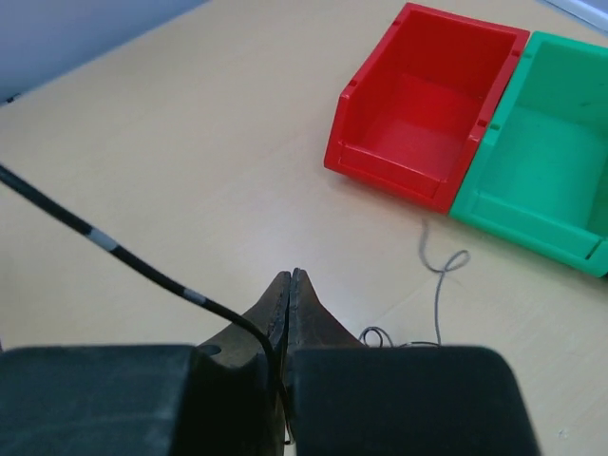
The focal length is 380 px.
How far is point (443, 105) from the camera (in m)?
0.40
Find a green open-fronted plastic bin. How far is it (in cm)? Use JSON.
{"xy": [535, 187], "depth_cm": 34.3}
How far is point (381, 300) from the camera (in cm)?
31.3
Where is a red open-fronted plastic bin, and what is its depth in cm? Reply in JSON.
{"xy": [416, 108], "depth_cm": 40.4}
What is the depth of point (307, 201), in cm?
36.8
